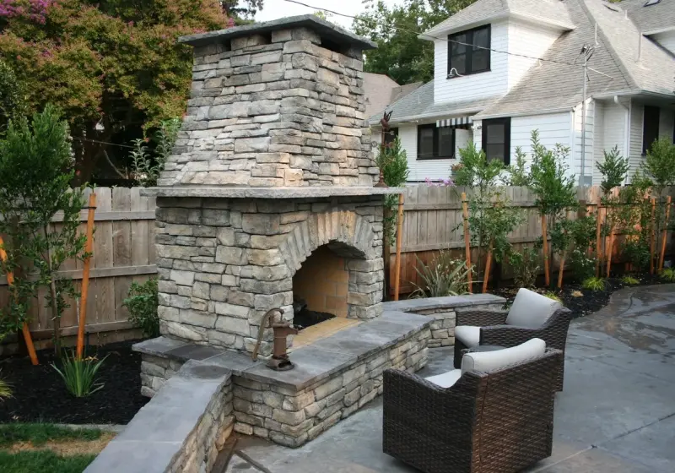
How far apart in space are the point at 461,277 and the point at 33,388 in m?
5.64

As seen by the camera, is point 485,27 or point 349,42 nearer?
point 349,42

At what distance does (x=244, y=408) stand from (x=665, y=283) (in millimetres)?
9640

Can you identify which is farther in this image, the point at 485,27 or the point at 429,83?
the point at 429,83

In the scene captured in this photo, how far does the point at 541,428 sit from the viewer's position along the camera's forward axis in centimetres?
399

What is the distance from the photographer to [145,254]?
6.76 meters

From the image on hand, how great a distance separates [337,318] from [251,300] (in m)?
1.59

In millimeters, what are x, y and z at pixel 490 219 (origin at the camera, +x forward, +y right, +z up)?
(8891, 2340, 264)

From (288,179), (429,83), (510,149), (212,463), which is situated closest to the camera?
(212,463)

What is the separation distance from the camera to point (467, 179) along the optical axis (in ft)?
29.8

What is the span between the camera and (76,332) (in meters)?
6.33

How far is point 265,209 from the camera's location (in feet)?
15.5

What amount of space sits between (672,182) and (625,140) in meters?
1.86

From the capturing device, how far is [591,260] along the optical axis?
10.5 meters

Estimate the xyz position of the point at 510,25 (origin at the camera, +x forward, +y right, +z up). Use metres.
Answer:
(14.57, 4.34, 5.27)

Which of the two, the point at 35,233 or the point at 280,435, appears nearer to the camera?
the point at 280,435

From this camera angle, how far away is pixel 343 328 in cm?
582

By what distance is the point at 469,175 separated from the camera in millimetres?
9039

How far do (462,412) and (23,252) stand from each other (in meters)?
4.24

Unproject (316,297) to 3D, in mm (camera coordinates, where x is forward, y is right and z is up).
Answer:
(6570, -233, -691)

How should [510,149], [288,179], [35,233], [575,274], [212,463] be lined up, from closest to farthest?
[212,463]
[288,179]
[35,233]
[575,274]
[510,149]

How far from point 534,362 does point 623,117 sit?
453 inches

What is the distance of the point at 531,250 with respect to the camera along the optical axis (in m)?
9.78
